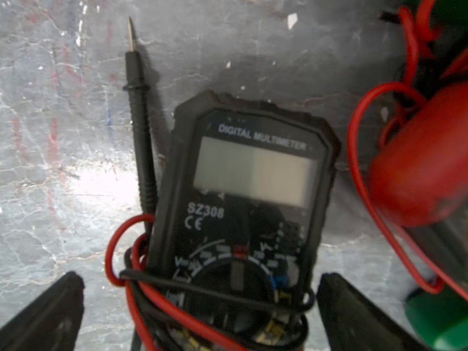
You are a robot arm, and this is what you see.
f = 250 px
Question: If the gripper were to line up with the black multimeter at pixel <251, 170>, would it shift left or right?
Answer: Right

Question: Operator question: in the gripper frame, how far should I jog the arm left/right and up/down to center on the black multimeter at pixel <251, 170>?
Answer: Right by 0.6 in, then up by 1.7 in

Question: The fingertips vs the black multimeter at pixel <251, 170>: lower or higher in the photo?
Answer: Lower

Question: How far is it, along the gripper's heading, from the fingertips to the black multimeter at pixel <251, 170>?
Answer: 0.3 in

